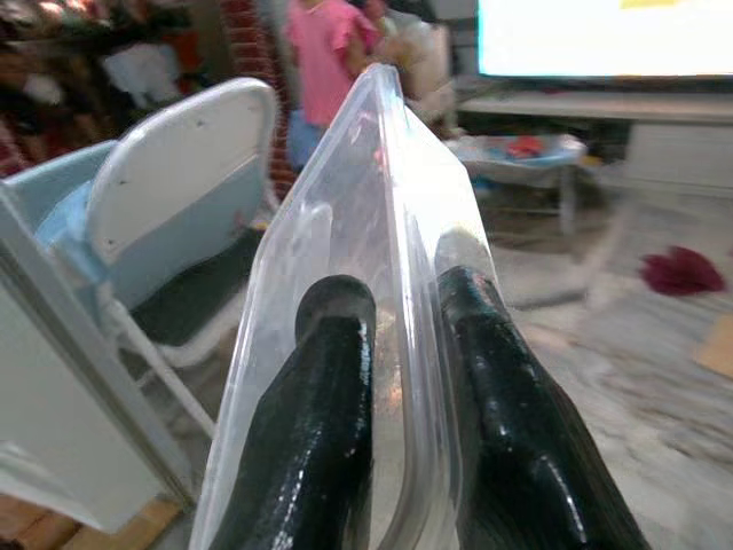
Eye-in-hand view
[request] How far is point (151, 222) from me, looking through this camera? Answer in a sentence.
[reply] It's 27.7 in away.
[request] what depth is point (714, 355) at
Tell me briefly.
[reply] 40.8 in.
[request] How far from the camera would you say point (674, 503) is? Tell me briefly.
[reply] Depth: 32.3 in.
[request] Measure point (199, 295) to point (151, 222), straight line. Answer in a sentence.
[reply] That's roughly 7.3 in.
[request] From where this photo was taken, how far away is point (217, 314)? Tell me briefly.
[reply] Roughly 31.8 in.
